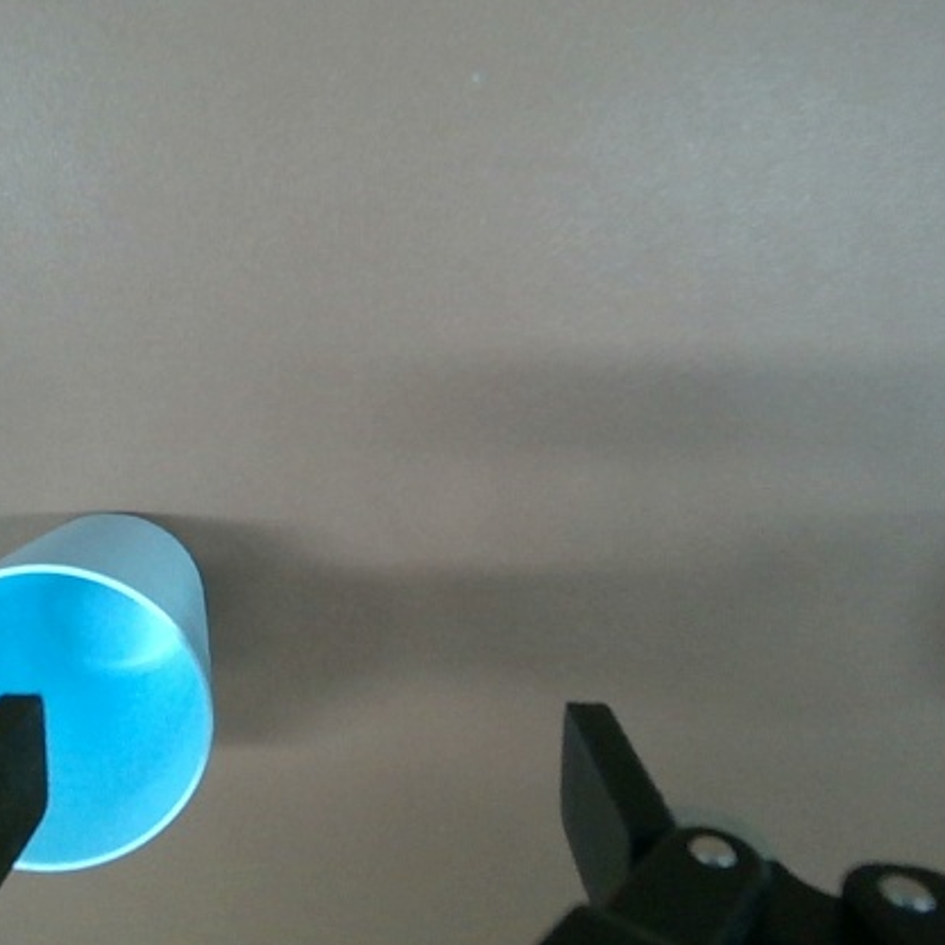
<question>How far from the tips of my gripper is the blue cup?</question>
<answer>About 13.7 cm</answer>
